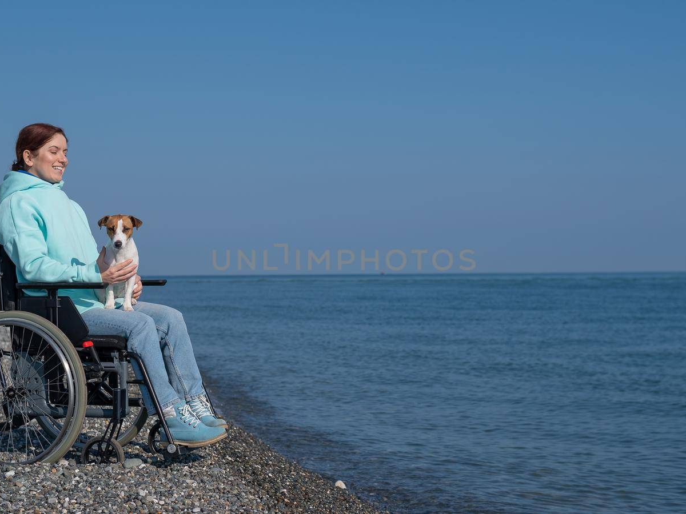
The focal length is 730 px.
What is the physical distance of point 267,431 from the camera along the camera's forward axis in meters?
7.64

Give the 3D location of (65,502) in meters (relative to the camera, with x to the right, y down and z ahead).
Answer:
(-1.32, 1.17, 3.47)

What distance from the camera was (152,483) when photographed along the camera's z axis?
3.92m

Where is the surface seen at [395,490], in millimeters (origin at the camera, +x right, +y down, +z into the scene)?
(403, 1806, 5633)

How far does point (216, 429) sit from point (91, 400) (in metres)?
0.71

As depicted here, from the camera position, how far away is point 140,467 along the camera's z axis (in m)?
4.18

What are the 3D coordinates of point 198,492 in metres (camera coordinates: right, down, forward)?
(-0.79, 1.28, 3.97)

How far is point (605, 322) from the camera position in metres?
25.0

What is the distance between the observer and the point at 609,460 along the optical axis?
6668 millimetres

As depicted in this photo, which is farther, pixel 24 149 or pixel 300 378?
pixel 300 378

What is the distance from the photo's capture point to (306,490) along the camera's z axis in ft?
16.5

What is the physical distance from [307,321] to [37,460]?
19603mm

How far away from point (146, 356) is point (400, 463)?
126 inches

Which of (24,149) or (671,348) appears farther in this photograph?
(671,348)

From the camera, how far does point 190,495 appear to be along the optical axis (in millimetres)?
3889

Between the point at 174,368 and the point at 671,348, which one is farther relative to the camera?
the point at 671,348

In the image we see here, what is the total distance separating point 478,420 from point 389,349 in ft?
24.0

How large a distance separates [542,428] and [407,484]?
2.77 metres

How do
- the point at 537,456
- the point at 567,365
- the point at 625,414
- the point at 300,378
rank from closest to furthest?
the point at 537,456
the point at 625,414
the point at 300,378
the point at 567,365

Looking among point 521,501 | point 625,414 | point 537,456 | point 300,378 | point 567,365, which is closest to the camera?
point 521,501

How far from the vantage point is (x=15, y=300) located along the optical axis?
3.98m

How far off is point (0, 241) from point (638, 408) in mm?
8138

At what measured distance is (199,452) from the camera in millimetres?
4889
